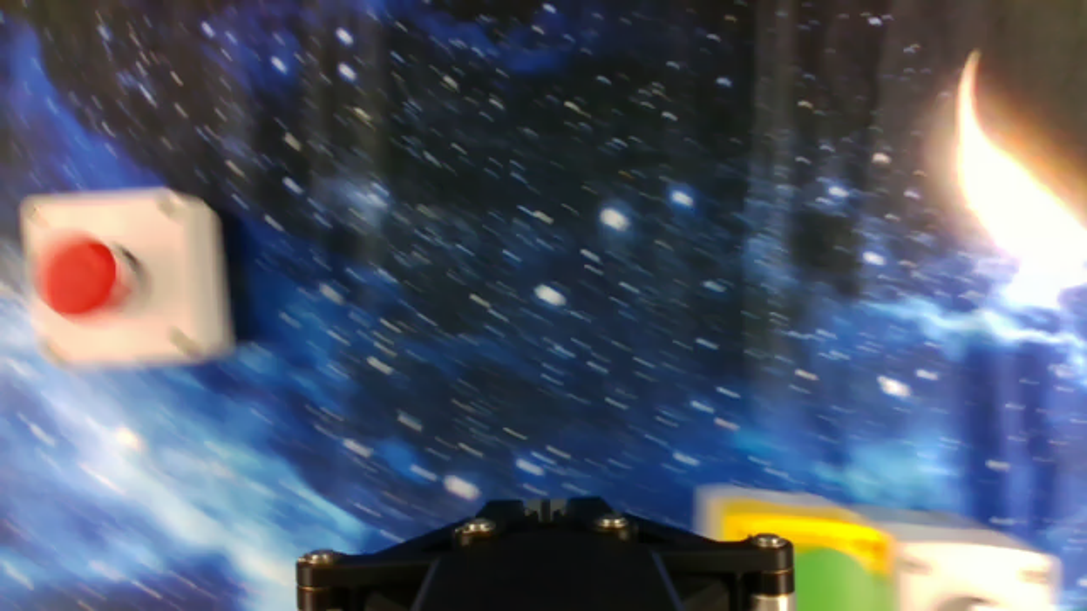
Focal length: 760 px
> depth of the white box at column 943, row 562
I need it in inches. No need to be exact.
approximately 15 inches
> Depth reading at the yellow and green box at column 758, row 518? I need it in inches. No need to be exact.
approximately 16 inches
